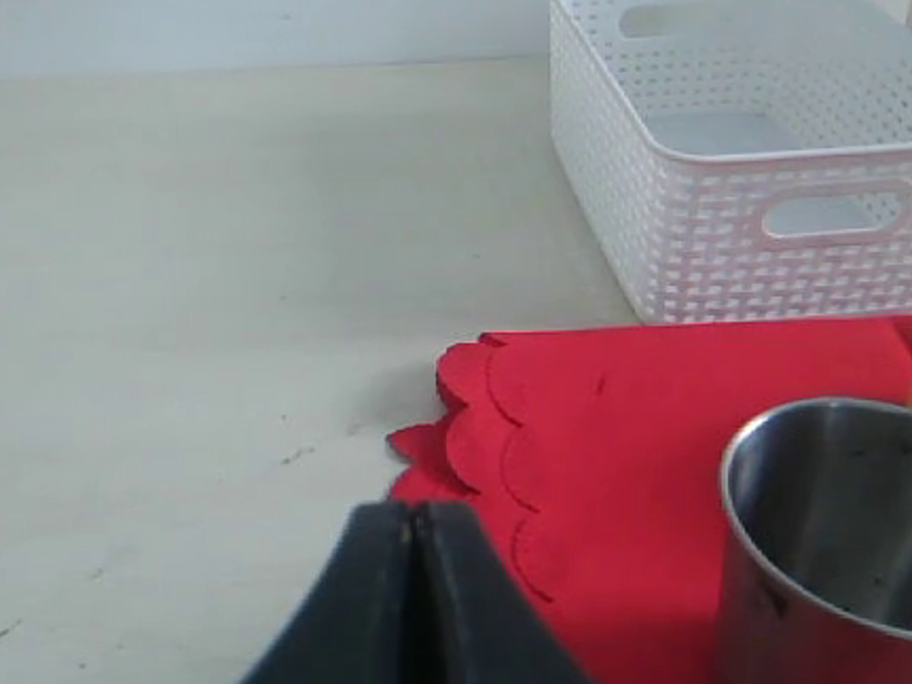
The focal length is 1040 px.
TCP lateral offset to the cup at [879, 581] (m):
0.131 to the right
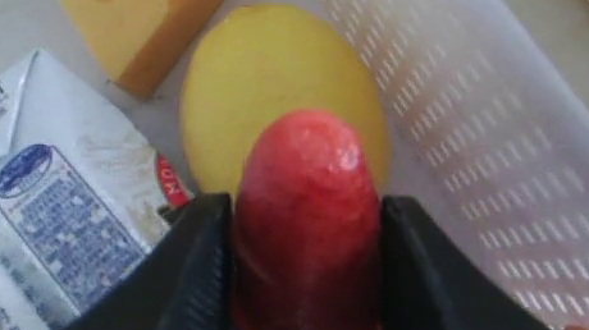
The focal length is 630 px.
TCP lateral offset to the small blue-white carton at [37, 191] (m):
0.064 to the left
